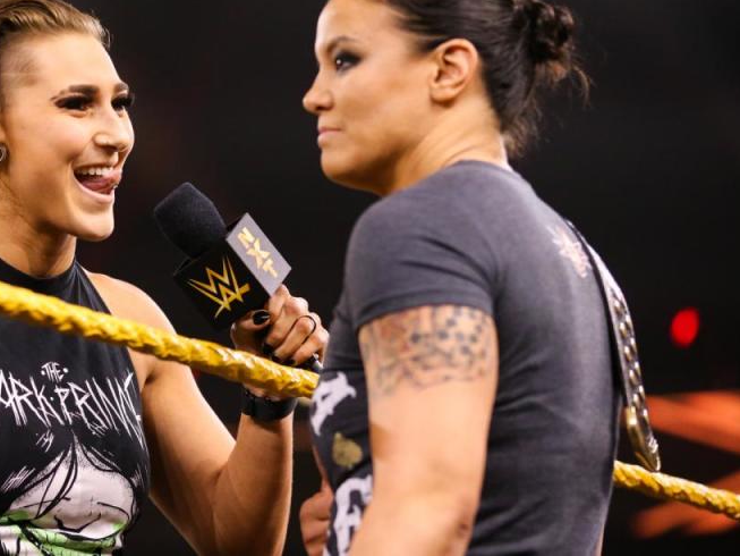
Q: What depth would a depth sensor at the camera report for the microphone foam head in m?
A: 1.98 m from the camera.
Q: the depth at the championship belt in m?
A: I'd estimate 1.55 m.
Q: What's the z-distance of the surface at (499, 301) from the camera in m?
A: Depth: 1.46 m.
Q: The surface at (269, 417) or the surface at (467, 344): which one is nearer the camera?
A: Closer: the surface at (467, 344)
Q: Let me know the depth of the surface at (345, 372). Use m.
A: Depth: 1.52 m.
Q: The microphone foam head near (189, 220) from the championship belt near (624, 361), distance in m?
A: Roughly 0.57 m.
